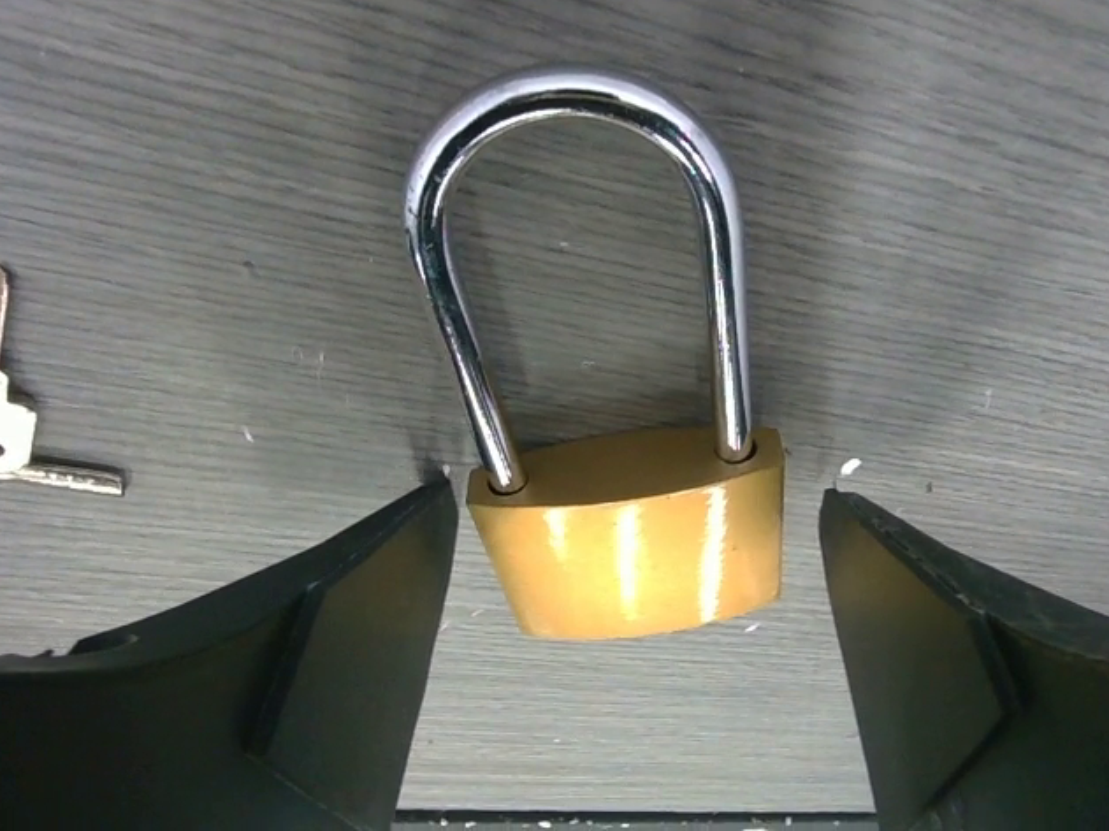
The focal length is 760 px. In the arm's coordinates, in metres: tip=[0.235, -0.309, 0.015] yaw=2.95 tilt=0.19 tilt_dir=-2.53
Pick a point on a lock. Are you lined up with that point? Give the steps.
Lock: at (630, 519)
Spot straight below the gripper: (632, 504)
Error right in the picture ≈ -0.002 m
Error up in the picture ≈ 0.014 m
Picture right, in the arm's axes = (cos(yaw), sin(yaw)) = (cos(2.95), sin(2.95)) = (-0.982, 0.190)
Picture up, in the arm's axes = (-sin(yaw), cos(yaw)) = (-0.190, -0.982)
Move = error right · picture right + error up · picture up = -0.002 · (-0.982, 0.190) + 0.014 · (-0.190, -0.982) = (-0.001, -0.014) m
Goal = tip + move = (0.235, -0.309) + (-0.001, -0.014) = (0.234, -0.323) m
Length of the move = √((-0.001)² + (-0.014)²) = 0.014 m
Lined up (within 0.02 m)? 0.014 < 0.02, so yes
